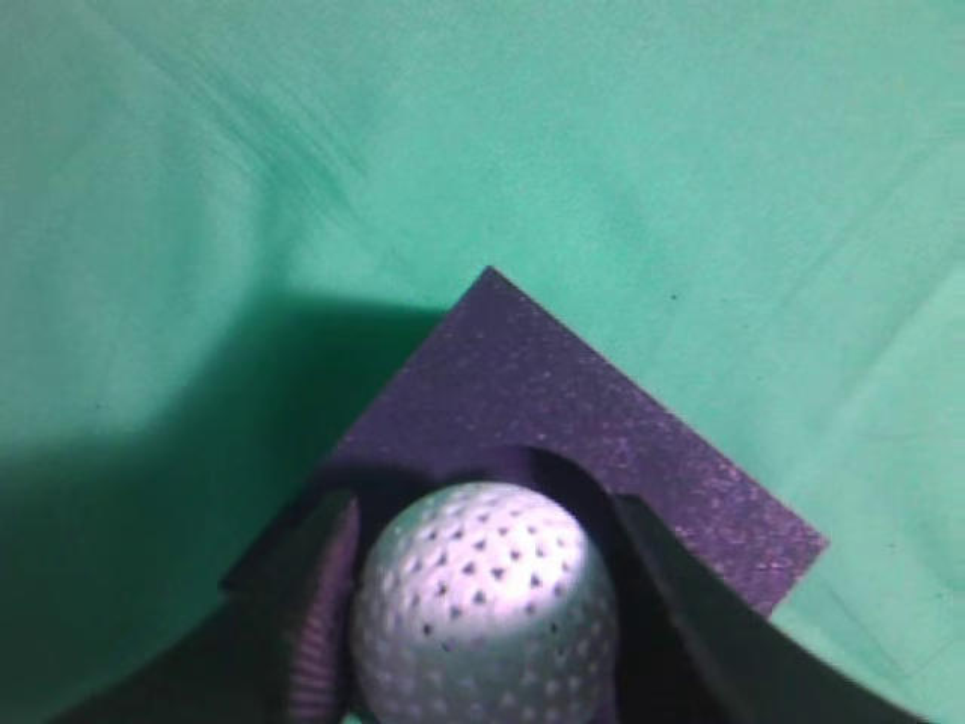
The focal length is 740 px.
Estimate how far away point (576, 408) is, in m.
0.14
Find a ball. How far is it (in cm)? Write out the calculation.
Position in the image: (486, 607)
Opposite edges: (355, 602), (614, 602)
Apparent span = 614 − 355 = 259 px
Actual span ≈ 3.5 cm
Distance = focal length × actual span ÷ apparent span = 740 × 3.5 ÷ 259 = 10.0 cm
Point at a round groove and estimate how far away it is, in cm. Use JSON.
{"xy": [551, 468], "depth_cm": 14.0}
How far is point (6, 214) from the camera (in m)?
0.26
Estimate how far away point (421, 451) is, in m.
0.14
